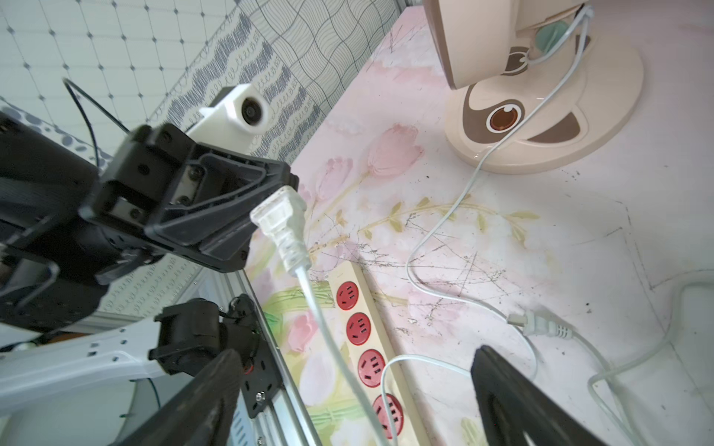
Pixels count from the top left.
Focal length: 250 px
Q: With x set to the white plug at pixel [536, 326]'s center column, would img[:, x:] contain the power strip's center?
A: No.
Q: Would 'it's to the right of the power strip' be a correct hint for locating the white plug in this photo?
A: Yes.
